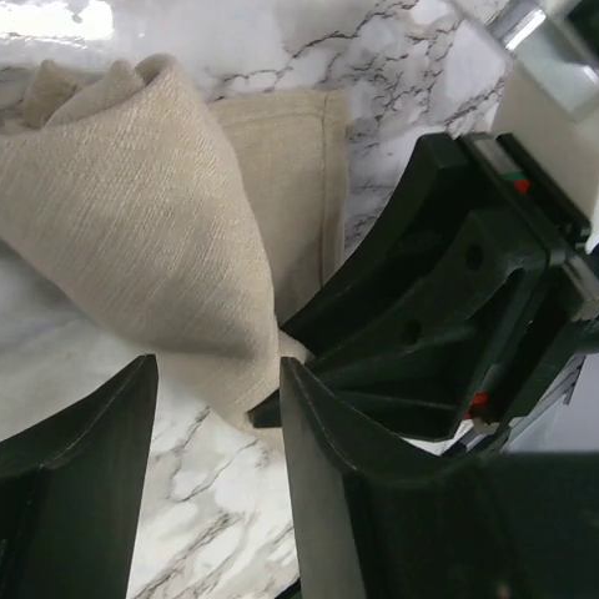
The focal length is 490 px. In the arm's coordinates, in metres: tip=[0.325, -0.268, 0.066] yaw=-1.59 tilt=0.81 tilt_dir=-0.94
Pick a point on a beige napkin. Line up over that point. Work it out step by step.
Beige napkin: pixel (122, 200)
Spot straight below the gripper: (189, 349)
Offset right in the image ≈ -0.020 m
Offset up in the image ≈ 0.052 m
Image right, in the arm's axes = (cos(yaw), sin(yaw)) = (cos(-1.59), sin(-1.59)) = (-0.019, -1.000)
Image up, in the arm's axes = (-sin(yaw), cos(yaw)) = (1.000, -0.019)
Move = offset right × image right + offset up × image up = -0.020 × (-0.019, -1.000) + 0.052 × (1.000, -0.019) = (0.052, 0.019) m
Target = tip + move = (0.325, -0.268) + (0.052, 0.019) = (0.377, -0.249) m
Length of the move = √(0.052² + 0.019²) = 0.055 m
Lined up before moving (within 0.02 m)? 0.055 ≥ 0.02, so no
